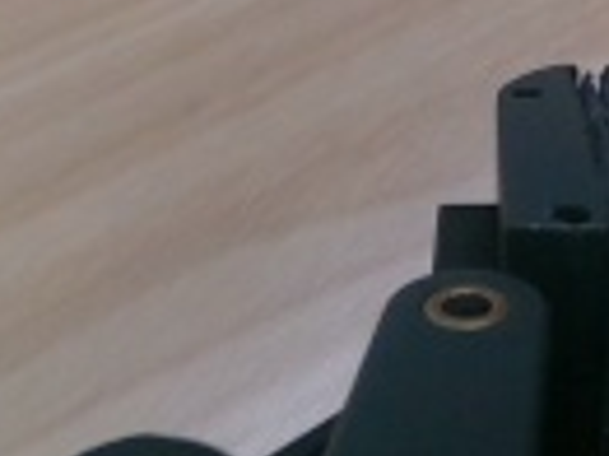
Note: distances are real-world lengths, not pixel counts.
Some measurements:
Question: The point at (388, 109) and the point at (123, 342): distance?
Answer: Best guess: 5.3 cm.

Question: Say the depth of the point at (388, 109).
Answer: Maybe 16.4 cm.

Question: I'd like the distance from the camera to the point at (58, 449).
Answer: That's 15.0 cm.

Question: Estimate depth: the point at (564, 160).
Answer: That's 9.6 cm.

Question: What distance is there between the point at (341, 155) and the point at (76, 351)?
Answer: My estimate is 4.8 cm.

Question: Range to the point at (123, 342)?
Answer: Estimated at 15.4 cm.

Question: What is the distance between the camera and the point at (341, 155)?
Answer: Depth: 16.1 cm.

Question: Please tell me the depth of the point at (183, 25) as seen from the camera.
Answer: Depth: 17.6 cm.

